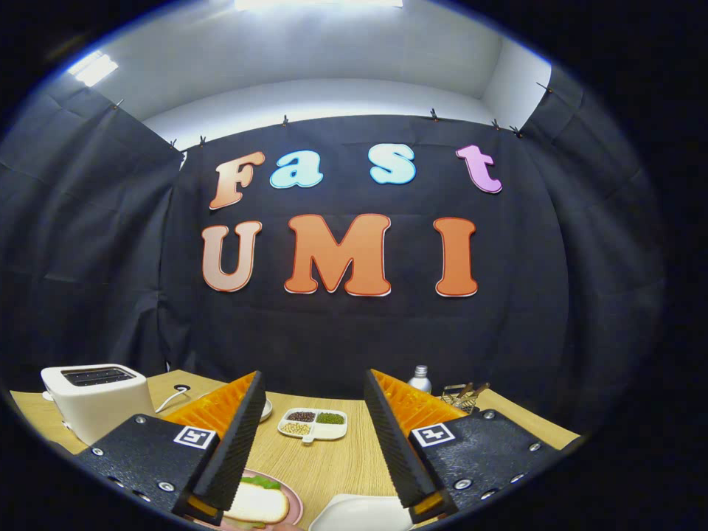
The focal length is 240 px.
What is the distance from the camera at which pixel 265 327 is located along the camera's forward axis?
2.683 feet

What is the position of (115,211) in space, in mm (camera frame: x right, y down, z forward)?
(-1017, -298, 639)

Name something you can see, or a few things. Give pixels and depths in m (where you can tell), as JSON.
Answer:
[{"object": "small bottle", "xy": [420, 378], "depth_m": 0.460}, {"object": "pink plate", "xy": [293, 500]}, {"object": "white toaster", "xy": [95, 398]}, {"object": "white tray", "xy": [361, 514]}, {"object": "wooden table", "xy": [331, 461]}, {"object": "white divided dish", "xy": [313, 425], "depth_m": 0.434}]

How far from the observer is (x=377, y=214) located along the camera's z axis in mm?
861

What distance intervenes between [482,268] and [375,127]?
84.9 centimetres

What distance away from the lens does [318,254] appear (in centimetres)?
84.9

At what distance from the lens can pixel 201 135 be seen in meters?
1.156

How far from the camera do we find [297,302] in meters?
0.822

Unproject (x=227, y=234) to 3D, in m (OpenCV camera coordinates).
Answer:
(-0.533, -0.160, 0.926)

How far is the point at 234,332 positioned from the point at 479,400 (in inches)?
36.43

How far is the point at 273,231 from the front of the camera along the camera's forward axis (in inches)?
35.29

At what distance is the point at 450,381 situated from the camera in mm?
695

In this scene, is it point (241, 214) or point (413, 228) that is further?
point (241, 214)

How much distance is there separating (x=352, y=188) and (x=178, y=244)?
2.793 ft

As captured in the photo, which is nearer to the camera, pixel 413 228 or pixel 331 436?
pixel 331 436

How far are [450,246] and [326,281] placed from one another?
1.513ft

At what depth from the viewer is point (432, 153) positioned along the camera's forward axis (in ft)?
2.978
